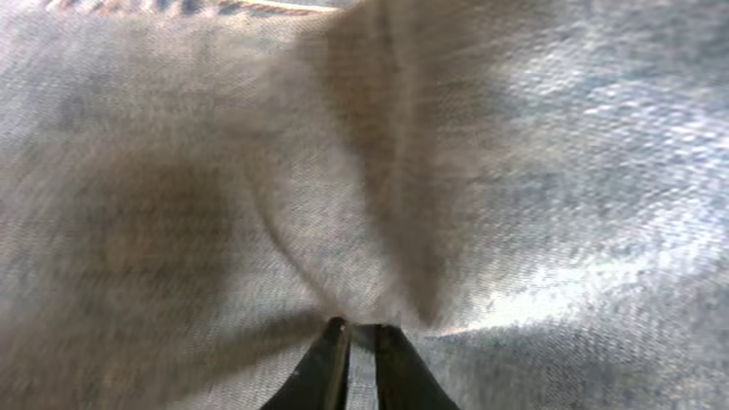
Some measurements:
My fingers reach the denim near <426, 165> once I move 1.9 cm to the right, 3.4 cm up and 3.6 cm forward.
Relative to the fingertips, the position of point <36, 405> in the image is lower.
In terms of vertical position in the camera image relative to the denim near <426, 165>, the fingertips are further down.
